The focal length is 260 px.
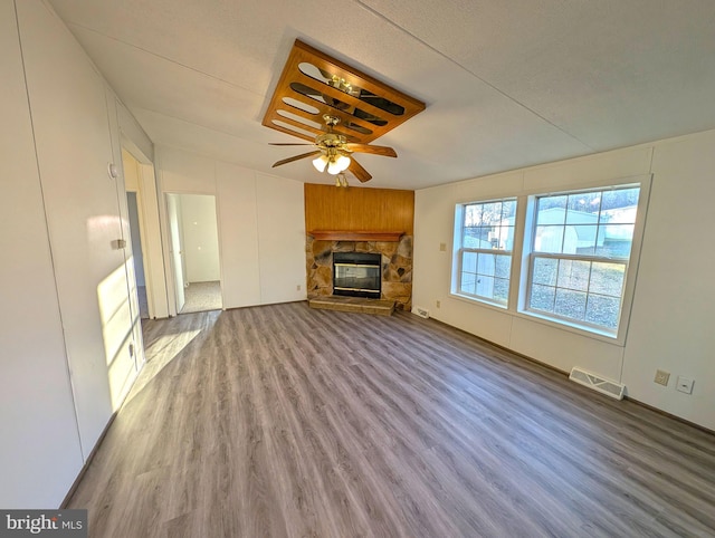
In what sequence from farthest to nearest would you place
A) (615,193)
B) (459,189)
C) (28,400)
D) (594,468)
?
(459,189) > (615,193) > (594,468) > (28,400)

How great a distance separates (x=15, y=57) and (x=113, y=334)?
1.79m

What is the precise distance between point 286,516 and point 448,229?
3.74 metres

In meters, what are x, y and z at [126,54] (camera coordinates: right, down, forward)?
(-1.64, -1.53, 1.88)

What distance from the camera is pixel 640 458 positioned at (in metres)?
1.73

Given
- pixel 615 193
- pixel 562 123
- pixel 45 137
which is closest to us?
pixel 45 137

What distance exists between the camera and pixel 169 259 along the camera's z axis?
4.26m

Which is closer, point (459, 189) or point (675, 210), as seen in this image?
point (675, 210)

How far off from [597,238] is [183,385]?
4.21 m

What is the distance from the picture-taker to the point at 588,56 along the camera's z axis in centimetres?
134

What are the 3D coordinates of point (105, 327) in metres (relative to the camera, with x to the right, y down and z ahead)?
(-1.88, 0.44, 1.96)

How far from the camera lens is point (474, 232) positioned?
383cm

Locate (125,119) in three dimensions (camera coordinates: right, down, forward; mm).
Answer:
(-2396, -1542, 2723)

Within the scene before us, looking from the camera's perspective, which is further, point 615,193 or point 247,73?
point 615,193

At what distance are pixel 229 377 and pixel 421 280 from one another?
324cm

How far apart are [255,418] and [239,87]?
2.63m

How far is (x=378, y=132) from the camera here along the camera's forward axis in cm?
240

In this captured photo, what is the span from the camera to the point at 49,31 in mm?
1438

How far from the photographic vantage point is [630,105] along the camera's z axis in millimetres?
1691

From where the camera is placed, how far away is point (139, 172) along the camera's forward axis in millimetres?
3939

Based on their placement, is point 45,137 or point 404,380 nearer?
point 45,137

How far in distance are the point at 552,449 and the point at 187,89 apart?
13.1 feet

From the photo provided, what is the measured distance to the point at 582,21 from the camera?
116 cm
